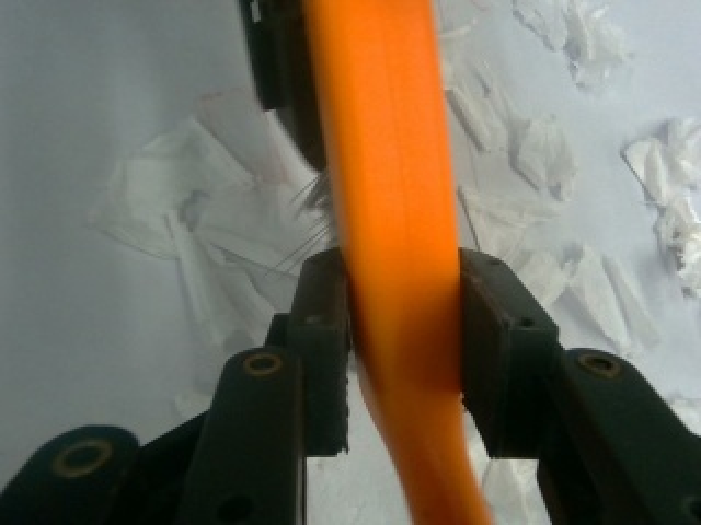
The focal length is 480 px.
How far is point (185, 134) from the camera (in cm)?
18.6
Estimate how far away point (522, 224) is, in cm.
21.6
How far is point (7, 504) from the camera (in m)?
0.049
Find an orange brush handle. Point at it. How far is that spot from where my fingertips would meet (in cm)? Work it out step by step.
Where the fingertips would meet: at (396, 289), depth ≈ 11.2 cm
Orange brush handle: at (371, 36), depth ≈ 8.0 cm
Ahead = object depth - fingertip depth = 8.0 - 11.2 = -3.2 cm
Right of the fingertips ≈ -0.7 cm
Down from the fingertips ≈ -4.5 cm
Total distance = √(ahead² + right² + down²) = √((-3.2)² + (-0.7)² + (-4.5)²) = 5.6 cm
